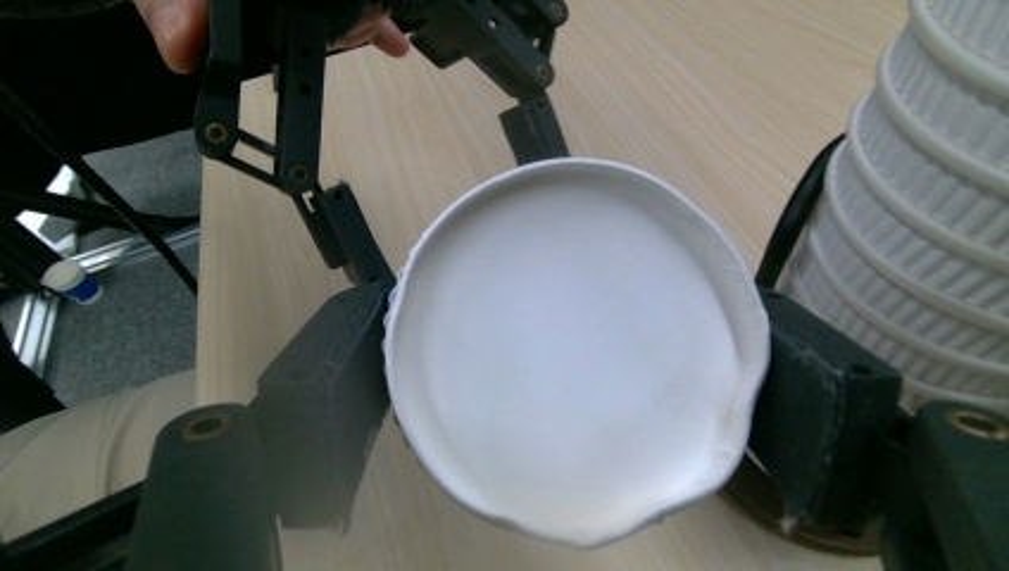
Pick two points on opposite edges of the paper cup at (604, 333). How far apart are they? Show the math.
Actual span ~ 5.6 cm
Opposite edges: (405, 433), (743, 264)
Span in pixels = sqrt((743 - 405)**2 + (433 - 264)**2) = 378 px
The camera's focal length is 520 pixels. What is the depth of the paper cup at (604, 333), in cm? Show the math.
Distance from the camera = focal length * actual span / span in pixels = 520 * 5.6 / 378 = 7.7 cm
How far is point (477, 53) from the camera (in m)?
0.17
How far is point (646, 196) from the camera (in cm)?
7.7
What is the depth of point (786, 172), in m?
0.32
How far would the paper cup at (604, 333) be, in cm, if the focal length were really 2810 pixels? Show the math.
Distance from the camera = focal length * actual span / span in pixels = 2810 * 5.6 / 378 = 41.6 cm
